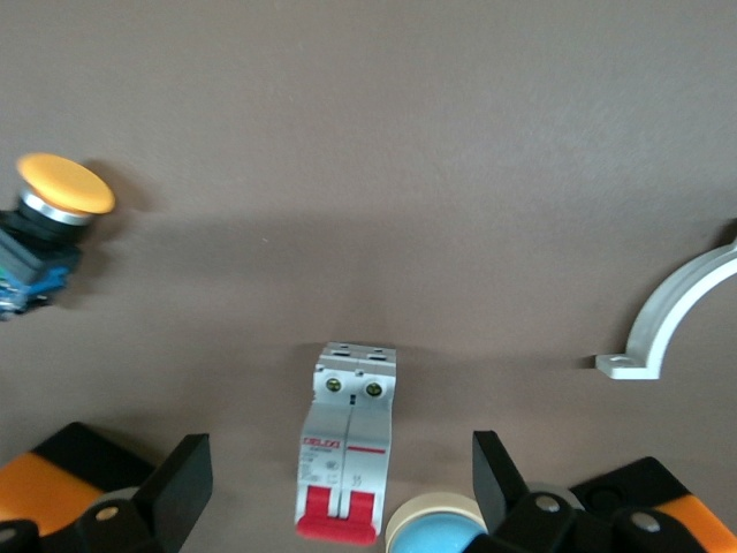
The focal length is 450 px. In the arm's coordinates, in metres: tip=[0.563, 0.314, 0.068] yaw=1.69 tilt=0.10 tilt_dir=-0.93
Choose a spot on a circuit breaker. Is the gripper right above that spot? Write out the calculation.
Circuit breaker: pixel (347, 455)
Going straight down, the gripper lands at: (348, 415)
Offset right in the picture ≈ 0.000 m
Offset up in the picture ≈ -0.012 m
Picture right, in the arm's axes = (cos(yaw), sin(yaw)) = (cos(1.69), sin(1.69)) = (-0.119, 0.993)
Picture up, in the arm's axes = (-sin(yaw), cos(yaw)) = (-0.993, -0.119)
Move = offset right * picture right + offset up * picture up = 0.000 * (-0.119, 0.993) + (-0.012) * (-0.993, -0.119) = (0.012, 0.001) m
New position = tip + move = (0.563, 0.314) + (0.012, 0.001) = (0.575, 0.315) m
Distance to move = sqrt(0.012^2 + 0.001^2) = 0.012 m
Lined up (within 0.02 m)? 0.012 < 0.02, so yes
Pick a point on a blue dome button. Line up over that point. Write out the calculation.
Blue dome button: pixel (442, 530)
Going straight down, the gripper lands at: (348, 415)
Offset right in the picture ≈ 0.042 m
Offset up in the picture ≈ -0.078 m
Picture right, in the arm's axes = (cos(yaw), sin(yaw)) = (cos(1.69), sin(1.69)) = (-0.119, 0.993)
Picture up, in the arm's axes = (-sin(yaw), cos(yaw)) = (-0.993, -0.119)
Move = offset right * picture right + offset up * picture up = 0.042 * (-0.119, 0.993) + (-0.078) * (-0.993, -0.119) = (0.072, 0.051) m
New position = tip + move = (0.563, 0.314) + (0.072, 0.051) = (0.635, 0.365) m
Distance to move = sqrt(0.072^2 + 0.051^2) = 0.088 m
Already lined up (within 0.02 m)? 0.088 >= 0.02, so no
